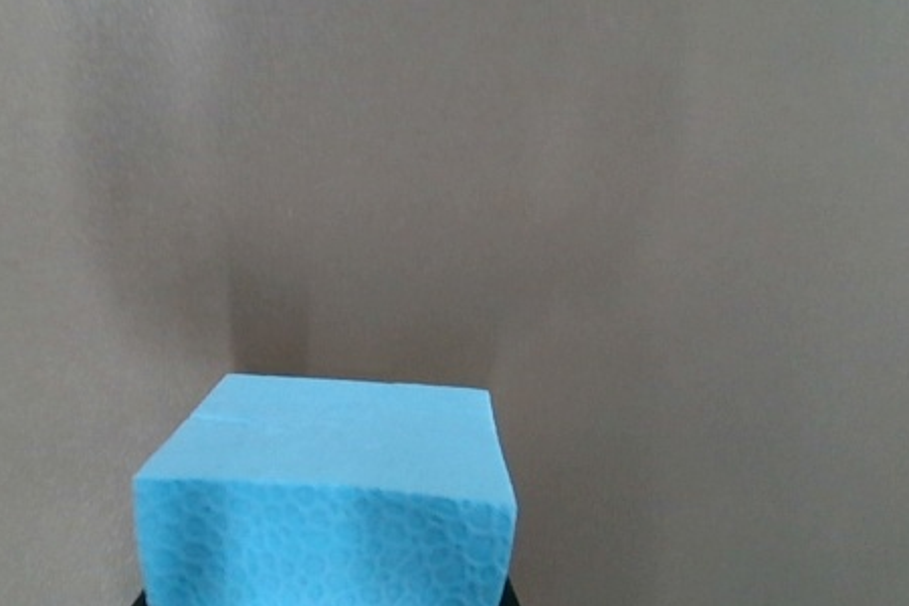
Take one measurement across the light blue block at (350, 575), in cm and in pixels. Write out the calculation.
True size ≈ 5.7 cm
Edge pixels: (144, 575), (506, 575)
Size in pixels = 506 - 144 = 362 px
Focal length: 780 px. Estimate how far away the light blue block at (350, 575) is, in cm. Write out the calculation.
Depth = focal length × true size / size in pixels = 780 × 5.7 / 362 = 12.3 cm
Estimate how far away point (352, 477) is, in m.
0.12
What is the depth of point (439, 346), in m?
0.20
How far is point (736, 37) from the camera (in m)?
0.20
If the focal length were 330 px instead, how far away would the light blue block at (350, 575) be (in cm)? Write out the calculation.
Depth = focal length × true size / size in pixels = 330 × 5.7 / 362 = 5.2 cm
